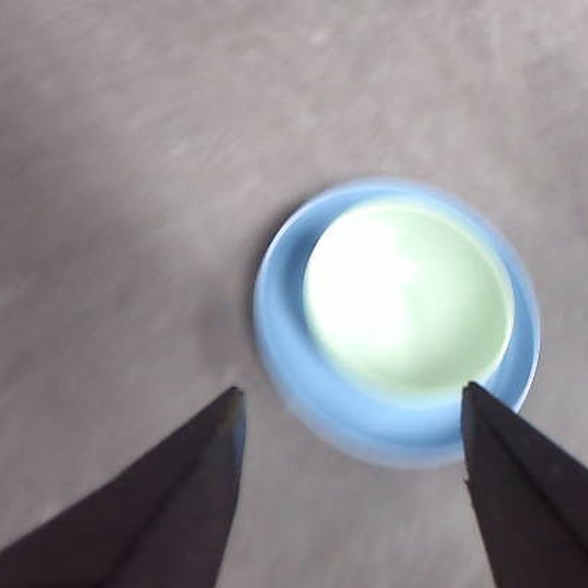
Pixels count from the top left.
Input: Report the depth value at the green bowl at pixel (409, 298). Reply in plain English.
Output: The picture puts the green bowl at pixel (409, 298) at a depth of 463mm.
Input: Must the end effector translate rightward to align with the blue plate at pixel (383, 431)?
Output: Yes.
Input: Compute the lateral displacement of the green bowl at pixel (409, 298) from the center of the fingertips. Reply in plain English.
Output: To line the gripper up with the green bowl at pixel (409, 298), it needs to move 38mm right.
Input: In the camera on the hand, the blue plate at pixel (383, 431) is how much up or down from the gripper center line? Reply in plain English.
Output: On the wrist cam picture, the blue plate at pixel (383, 431) is away from where the fingers aim, vertically, by 185mm down.
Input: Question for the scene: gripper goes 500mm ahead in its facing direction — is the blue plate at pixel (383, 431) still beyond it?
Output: No.
